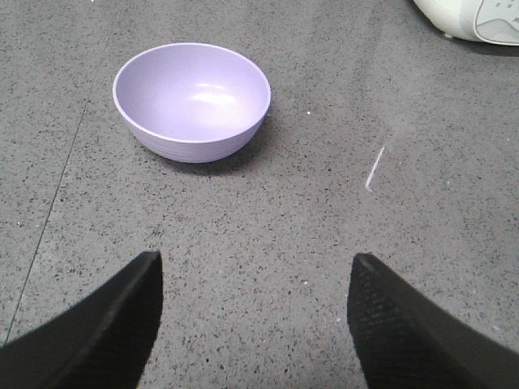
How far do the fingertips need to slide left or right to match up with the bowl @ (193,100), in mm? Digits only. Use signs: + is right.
-63

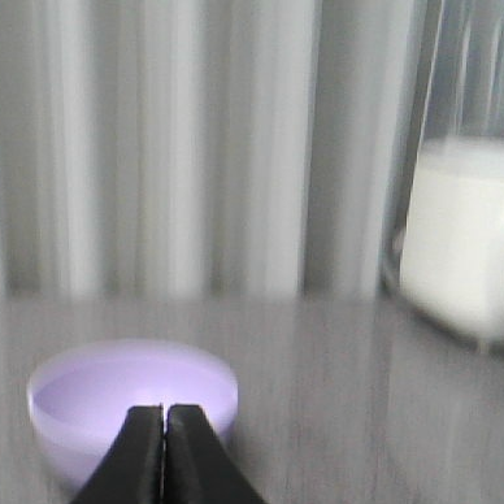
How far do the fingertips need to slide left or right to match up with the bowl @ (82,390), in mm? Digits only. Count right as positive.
-57

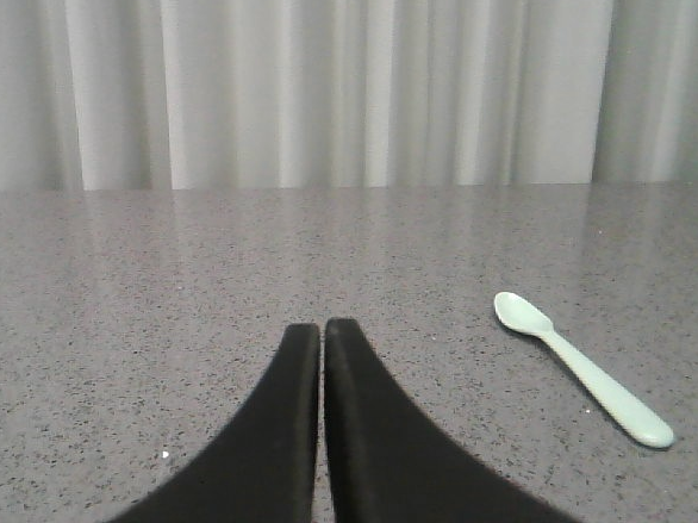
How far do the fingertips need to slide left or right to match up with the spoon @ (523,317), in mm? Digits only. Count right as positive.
146

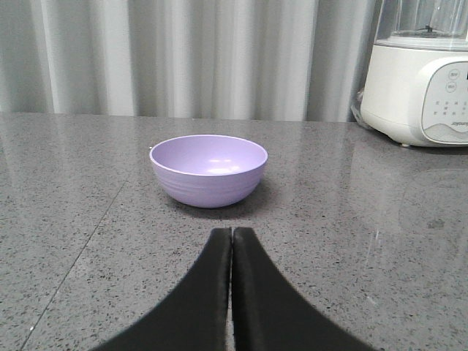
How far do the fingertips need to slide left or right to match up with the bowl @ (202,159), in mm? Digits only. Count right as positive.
-38

